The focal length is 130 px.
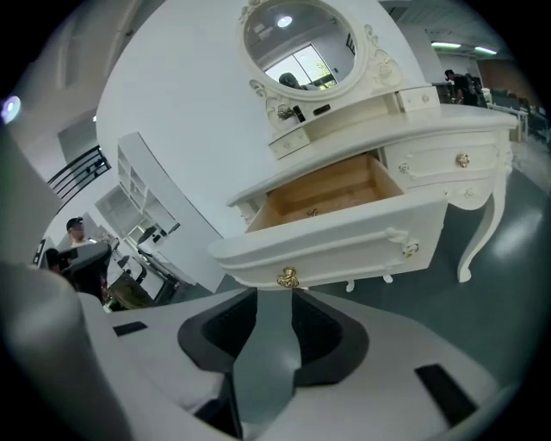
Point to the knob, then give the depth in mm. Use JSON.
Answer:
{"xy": [287, 277], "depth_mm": 180}

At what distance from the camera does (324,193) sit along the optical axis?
1.255 ft

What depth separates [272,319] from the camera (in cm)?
77.9

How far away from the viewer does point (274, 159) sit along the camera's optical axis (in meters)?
0.60

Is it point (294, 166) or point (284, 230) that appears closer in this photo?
point (284, 230)

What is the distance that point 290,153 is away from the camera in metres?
0.53

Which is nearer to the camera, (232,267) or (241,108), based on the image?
(232,267)

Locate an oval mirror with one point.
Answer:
[297, 43]

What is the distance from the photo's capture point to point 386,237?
11.4cm

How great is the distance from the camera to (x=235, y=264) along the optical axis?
21.2 cm

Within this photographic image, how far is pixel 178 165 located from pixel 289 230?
50.93 inches

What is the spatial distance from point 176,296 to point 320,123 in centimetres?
260.6

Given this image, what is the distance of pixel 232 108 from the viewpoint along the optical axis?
0.56 metres

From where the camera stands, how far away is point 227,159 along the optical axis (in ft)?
2.62

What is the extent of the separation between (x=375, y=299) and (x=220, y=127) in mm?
1317

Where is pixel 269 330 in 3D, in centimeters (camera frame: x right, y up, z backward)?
(-3.6, -73.2, -72.3)

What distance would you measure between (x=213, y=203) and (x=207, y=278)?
802 millimetres

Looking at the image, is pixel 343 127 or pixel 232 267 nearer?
pixel 232 267

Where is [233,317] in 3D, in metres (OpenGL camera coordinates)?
(-0.026, -0.060, -0.069)
